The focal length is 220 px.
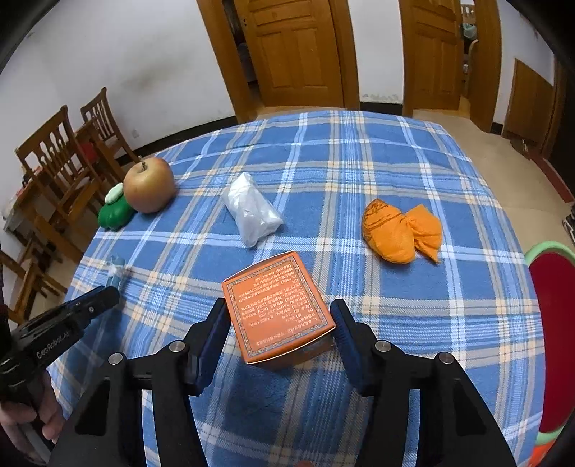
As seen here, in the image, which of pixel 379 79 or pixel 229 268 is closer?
pixel 229 268

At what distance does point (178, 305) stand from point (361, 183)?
0.20 m

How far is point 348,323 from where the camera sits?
0.09 metres

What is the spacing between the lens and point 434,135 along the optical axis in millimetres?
234

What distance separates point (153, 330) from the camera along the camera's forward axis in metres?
0.15

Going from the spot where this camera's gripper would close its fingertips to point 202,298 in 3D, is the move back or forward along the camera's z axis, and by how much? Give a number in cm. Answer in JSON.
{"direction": "forward", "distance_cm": 3.2}

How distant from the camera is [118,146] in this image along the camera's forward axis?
1.35 metres

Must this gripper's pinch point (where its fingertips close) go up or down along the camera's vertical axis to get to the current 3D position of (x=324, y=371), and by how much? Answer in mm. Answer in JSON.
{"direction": "down", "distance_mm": 38}

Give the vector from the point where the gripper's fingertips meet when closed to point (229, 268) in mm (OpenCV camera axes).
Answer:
(-43, -19, 44)

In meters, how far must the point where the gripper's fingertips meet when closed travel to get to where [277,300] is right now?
0.03

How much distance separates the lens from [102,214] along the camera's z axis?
24.4cm

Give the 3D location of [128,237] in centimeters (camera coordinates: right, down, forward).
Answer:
(-19.5, -1.0, 23.1)

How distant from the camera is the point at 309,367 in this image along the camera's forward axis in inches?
4.69

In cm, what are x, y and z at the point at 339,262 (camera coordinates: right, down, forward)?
(4.1, 1.2, 15.8)

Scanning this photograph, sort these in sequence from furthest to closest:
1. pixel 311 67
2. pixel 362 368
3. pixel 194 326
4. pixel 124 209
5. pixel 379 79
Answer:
pixel 311 67 > pixel 379 79 > pixel 124 209 > pixel 194 326 > pixel 362 368

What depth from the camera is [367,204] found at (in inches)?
7.28

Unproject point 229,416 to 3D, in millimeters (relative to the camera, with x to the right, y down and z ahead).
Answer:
(-33, 107, 107)

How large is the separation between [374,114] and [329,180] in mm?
176

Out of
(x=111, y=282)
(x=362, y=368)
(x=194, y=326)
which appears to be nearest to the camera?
(x=362, y=368)

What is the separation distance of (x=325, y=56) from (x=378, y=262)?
73.59 inches

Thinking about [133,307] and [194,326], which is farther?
[133,307]

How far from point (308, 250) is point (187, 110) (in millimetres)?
1969

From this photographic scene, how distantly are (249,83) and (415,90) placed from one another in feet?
5.36

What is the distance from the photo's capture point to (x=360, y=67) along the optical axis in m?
1.12

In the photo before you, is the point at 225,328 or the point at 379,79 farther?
the point at 379,79

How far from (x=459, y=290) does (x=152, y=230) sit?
0.30 metres

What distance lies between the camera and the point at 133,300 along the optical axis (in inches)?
6.80
